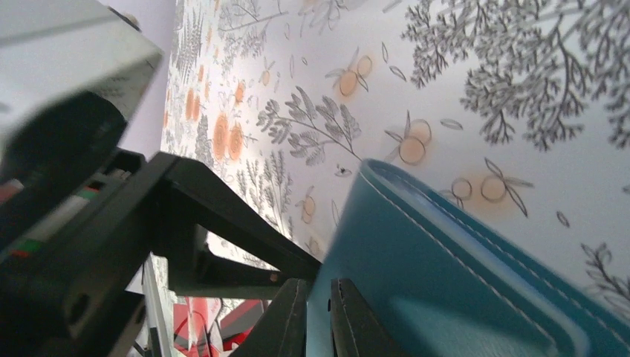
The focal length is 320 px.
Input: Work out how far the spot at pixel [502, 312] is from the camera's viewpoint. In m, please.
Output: 0.061
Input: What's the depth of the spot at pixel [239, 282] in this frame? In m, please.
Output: 0.142
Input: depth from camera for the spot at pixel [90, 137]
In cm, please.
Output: 7.4
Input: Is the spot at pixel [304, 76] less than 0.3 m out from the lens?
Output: Yes.
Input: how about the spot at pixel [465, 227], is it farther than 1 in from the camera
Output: Yes.
